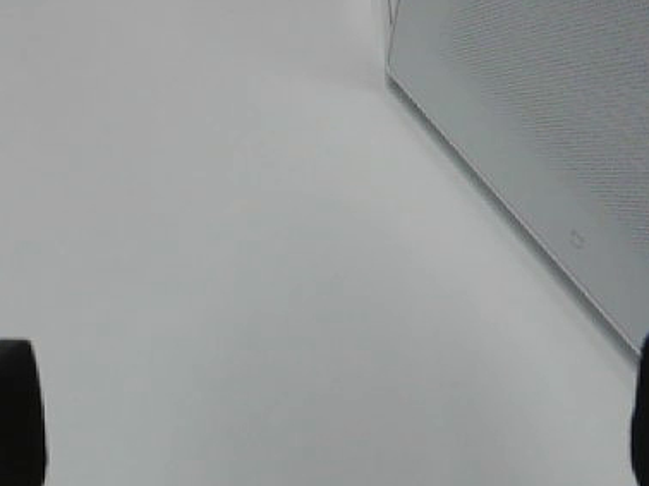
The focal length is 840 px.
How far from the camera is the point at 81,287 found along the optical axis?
41.5cm

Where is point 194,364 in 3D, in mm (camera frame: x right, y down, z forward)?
(-59, 55, 394)

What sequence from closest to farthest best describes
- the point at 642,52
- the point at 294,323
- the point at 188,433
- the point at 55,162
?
the point at 642,52 < the point at 188,433 < the point at 294,323 < the point at 55,162

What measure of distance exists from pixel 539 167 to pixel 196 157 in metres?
0.188

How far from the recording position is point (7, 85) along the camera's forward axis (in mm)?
500

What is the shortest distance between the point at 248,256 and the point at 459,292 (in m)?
0.108

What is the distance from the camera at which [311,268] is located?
43.2cm

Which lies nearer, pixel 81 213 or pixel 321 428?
pixel 321 428

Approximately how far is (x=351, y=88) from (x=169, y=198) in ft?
0.454

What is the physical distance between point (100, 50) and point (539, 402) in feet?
1.092

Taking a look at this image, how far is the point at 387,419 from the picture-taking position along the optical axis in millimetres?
383

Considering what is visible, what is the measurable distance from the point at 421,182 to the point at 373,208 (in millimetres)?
35

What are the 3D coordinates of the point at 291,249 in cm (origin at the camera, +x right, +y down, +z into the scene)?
(-1.7, 0.3, 43.8)

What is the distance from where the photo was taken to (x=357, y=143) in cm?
49.0

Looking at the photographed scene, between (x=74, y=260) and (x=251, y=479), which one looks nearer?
(x=251, y=479)

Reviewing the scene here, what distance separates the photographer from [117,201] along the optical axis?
45.0 cm

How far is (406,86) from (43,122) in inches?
8.41

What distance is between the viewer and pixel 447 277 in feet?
1.423

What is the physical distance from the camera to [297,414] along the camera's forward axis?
0.381m

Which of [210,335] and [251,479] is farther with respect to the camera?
[210,335]

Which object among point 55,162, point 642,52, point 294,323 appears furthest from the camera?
point 55,162

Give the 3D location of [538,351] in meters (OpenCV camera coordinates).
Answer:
(0.103, 0.052, 0.411)

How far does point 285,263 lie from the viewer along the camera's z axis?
0.432 m
